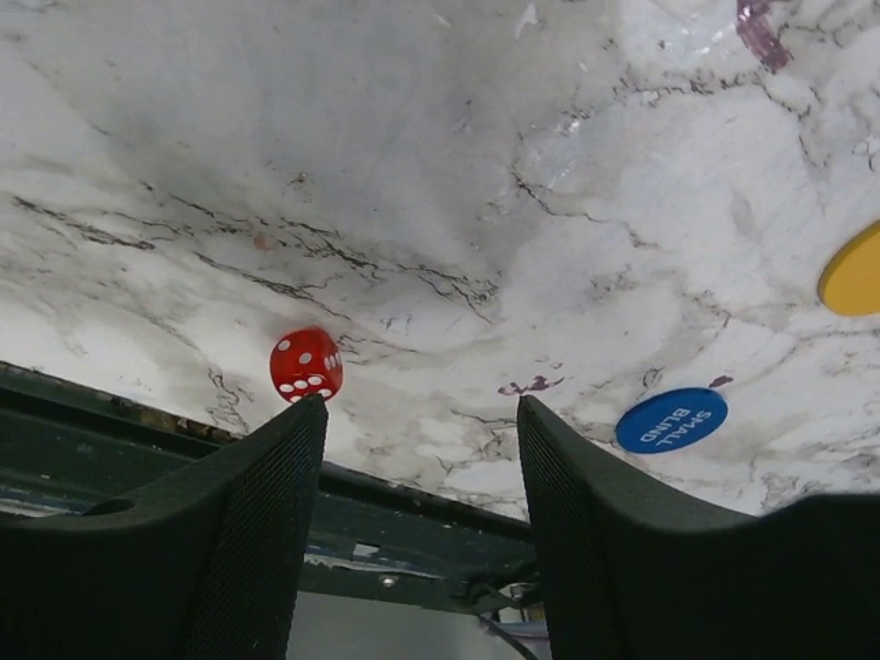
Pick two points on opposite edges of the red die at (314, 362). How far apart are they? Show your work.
True span ≈ 2.2 cm
Endpoints: (269, 368), (340, 360)
Span in pixels = √((340 − 269)² + (368 − 360)²) = 71 px
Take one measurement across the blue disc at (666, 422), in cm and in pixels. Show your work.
True span ≈ 4.8 cm
Endpoints: (617, 439), (725, 402)
Span in pixels = √((725 − 617)² + (439 − 402)²) = 114 px
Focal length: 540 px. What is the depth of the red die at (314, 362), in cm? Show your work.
Distance from the camera = focal length × true span ÷ span in pixels = 540 × 2.2 ÷ 71 = 16.7 cm
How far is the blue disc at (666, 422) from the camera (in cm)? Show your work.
Distance from the camera = focal length × true span ÷ span in pixels = 540 × 4.8 ÷ 114 = 22.7 cm
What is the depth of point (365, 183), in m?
0.13
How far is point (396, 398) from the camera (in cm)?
20.6
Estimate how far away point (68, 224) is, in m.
0.13
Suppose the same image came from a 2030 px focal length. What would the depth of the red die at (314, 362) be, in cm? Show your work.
Distance from the camera = focal length × true span ÷ span in pixels = 2030 × 2.2 ÷ 71 = 62.9 cm
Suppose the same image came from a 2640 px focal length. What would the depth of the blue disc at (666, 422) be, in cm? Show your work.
Distance from the camera = focal length × true span ÷ span in pixels = 2640 × 4.8 ÷ 114 = 111.2 cm
